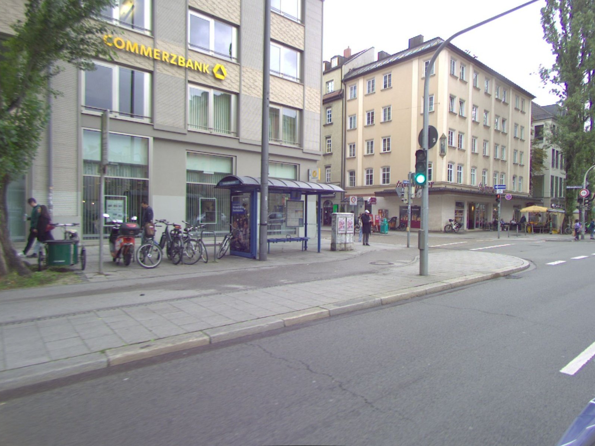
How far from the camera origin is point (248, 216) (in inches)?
475

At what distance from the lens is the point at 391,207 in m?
36.0

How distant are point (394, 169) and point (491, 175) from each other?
10.8 metres

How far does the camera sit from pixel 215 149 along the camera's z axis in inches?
724

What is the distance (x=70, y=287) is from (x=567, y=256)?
16462mm

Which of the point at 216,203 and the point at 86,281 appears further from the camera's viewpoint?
the point at 216,203

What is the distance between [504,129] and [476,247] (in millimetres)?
27310

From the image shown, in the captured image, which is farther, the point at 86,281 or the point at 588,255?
the point at 588,255

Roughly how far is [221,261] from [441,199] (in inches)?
1020

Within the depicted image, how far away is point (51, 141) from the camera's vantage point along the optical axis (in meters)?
13.9

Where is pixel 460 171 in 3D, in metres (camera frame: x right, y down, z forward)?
(15.27, -4.63, 34.08)

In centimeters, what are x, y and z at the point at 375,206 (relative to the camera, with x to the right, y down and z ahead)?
(797, -166, 3759)

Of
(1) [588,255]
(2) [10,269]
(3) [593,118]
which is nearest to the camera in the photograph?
(2) [10,269]

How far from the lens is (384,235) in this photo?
2880cm

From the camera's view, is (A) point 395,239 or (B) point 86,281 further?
(A) point 395,239

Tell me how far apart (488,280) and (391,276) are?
2.54 m

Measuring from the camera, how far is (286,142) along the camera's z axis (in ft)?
69.8

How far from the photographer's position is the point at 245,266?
9938 millimetres

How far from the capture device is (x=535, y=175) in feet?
157

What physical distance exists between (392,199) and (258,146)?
1988 cm

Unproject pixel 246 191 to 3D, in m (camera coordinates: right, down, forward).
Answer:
(-1.65, -0.98, 12.09)

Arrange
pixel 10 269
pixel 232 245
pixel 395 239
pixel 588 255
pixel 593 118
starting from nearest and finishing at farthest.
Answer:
pixel 10 269 < pixel 232 245 < pixel 588 255 < pixel 395 239 < pixel 593 118

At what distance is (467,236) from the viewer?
2672 centimetres
